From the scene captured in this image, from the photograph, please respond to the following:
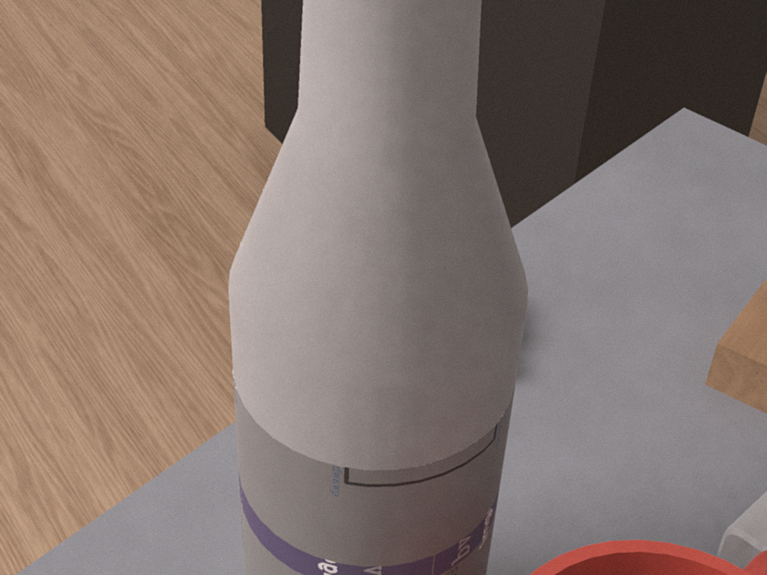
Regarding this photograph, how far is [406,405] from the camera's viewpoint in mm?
228

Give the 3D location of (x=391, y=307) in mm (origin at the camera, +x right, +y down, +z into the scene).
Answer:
(1, 4, 219)

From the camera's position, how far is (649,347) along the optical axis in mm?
437

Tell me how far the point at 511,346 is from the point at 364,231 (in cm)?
4.3

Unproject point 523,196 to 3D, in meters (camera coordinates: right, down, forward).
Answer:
(0.162, -0.105, 1.421)

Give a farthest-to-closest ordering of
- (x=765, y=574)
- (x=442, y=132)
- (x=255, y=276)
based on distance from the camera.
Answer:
1. (x=765, y=574)
2. (x=255, y=276)
3. (x=442, y=132)

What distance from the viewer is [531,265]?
0.47 meters

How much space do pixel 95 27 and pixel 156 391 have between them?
0.93 m

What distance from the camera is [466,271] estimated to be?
0.22 metres

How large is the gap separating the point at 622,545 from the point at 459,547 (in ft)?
0.12

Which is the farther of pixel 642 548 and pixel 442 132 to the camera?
pixel 642 548

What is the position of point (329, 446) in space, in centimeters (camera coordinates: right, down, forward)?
(-1.0, 3.1, 23.7)

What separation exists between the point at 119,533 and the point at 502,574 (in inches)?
4.50

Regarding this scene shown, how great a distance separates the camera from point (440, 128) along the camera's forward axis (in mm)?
208

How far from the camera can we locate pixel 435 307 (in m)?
0.22

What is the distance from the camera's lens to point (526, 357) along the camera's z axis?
0.43 meters

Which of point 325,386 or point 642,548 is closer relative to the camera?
point 325,386

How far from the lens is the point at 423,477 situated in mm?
243

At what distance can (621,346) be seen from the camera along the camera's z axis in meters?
0.44

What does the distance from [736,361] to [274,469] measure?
0.700 feet

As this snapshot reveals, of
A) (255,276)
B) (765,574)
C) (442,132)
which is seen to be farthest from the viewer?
(765,574)

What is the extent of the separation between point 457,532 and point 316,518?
0.03 metres
